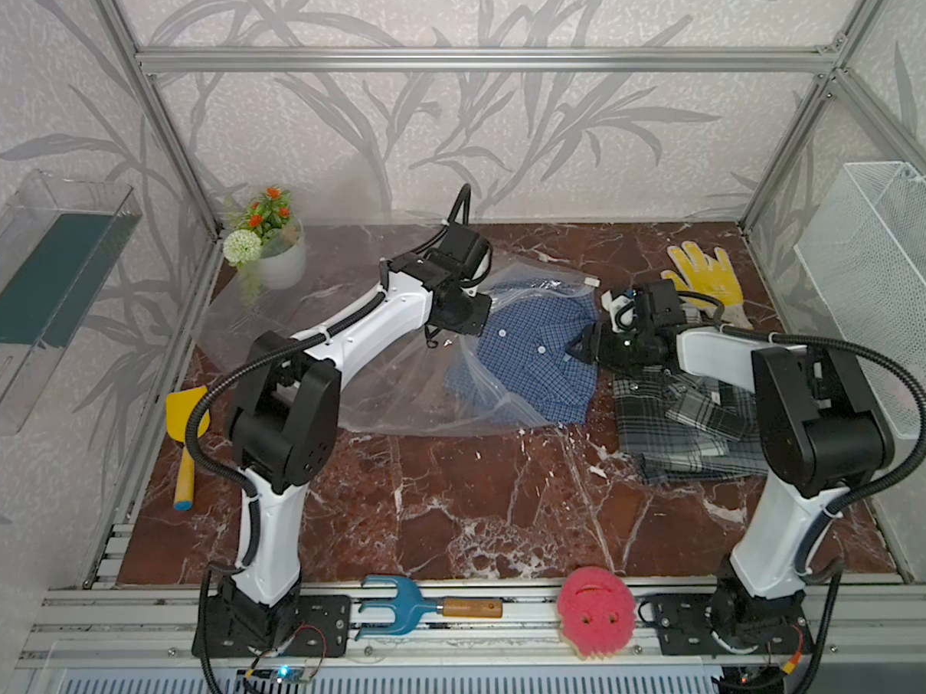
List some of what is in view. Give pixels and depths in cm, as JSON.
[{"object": "pink round scrub brush", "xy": [597, 607], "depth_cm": 73.3}, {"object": "potted artificial flower plant", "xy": [269, 250], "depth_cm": 100.7}, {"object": "blue garden fork wooden handle", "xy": [412, 608], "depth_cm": 74.5}, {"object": "small green circuit board", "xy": [286, 673], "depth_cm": 71.8}]
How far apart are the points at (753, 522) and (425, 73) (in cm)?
83.2
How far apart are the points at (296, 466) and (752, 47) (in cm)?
97.3
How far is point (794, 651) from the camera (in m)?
0.715
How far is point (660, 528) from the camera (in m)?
0.838
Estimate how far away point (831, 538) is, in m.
0.824
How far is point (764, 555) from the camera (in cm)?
61.4
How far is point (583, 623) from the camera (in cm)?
72.4
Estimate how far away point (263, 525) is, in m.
0.575
